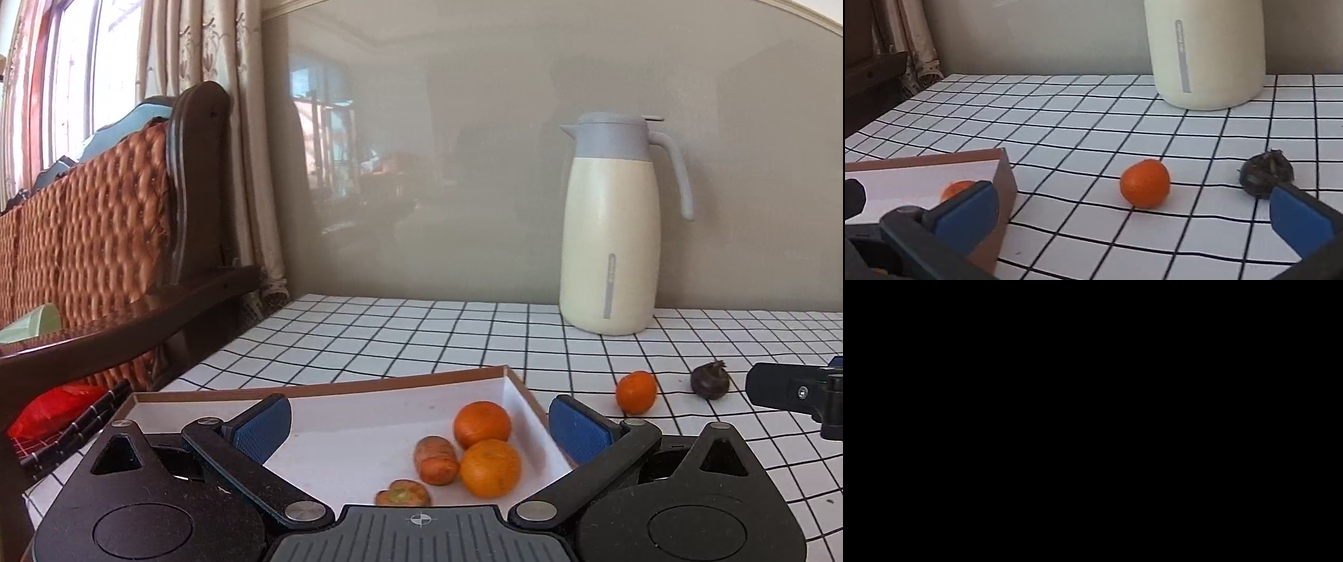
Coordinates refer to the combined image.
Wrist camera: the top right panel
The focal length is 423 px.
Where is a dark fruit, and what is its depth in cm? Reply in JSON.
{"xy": [1265, 171], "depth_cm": 30.4}
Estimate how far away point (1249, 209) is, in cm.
30.4
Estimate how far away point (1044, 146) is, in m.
0.446
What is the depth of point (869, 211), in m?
0.348
